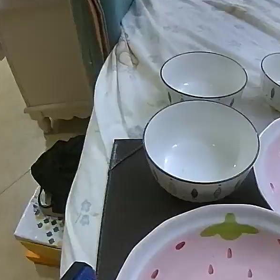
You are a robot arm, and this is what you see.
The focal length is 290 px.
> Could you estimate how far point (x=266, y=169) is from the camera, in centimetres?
28.6 centimetres
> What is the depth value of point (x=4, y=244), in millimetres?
809 millimetres
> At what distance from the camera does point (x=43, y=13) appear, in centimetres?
69.1 centimetres
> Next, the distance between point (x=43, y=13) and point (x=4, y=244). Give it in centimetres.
66.2 centimetres
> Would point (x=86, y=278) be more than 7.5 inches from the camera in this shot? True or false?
false
